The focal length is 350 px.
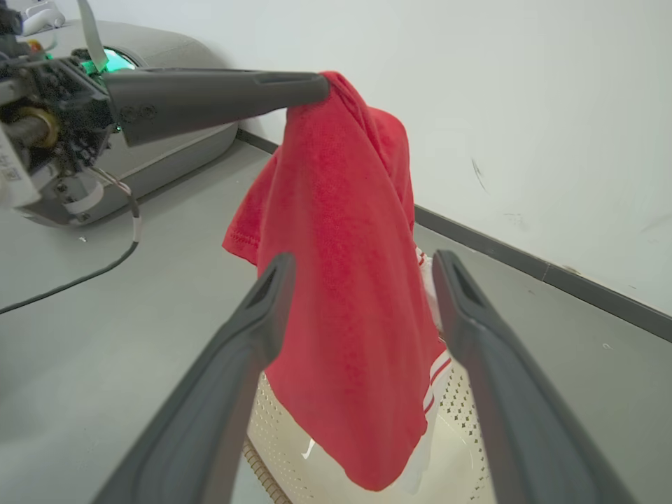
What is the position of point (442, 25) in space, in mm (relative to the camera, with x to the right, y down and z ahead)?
(145, -309, 458)

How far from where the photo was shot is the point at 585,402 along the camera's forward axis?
476 mm

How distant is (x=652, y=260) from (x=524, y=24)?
336 mm

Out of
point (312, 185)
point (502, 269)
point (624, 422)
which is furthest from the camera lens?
point (502, 269)

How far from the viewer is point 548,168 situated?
0.456m

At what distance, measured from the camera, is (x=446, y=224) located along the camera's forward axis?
0.646m

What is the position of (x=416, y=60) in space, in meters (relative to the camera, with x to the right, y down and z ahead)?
(0.123, -0.289, 0.511)

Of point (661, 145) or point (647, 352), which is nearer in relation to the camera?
point (661, 145)

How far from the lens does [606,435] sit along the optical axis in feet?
1.453

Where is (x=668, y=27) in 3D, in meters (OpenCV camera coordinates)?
(0.317, -0.215, 0.301)

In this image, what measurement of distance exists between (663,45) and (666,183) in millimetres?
147

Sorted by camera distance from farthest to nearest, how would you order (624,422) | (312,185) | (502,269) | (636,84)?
1. (502,269)
2. (624,422)
3. (636,84)
4. (312,185)

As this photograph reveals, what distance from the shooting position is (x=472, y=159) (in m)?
0.535

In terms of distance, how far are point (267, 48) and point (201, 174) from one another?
1.234 ft

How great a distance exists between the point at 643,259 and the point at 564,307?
0.503 ft

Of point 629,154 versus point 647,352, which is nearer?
point 629,154

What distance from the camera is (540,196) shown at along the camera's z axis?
0.485m

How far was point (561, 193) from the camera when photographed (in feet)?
1.517

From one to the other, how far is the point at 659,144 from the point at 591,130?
6.9 cm

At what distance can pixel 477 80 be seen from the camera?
464mm

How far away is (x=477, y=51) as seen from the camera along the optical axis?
17.48 inches

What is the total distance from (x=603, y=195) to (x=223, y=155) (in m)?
0.942
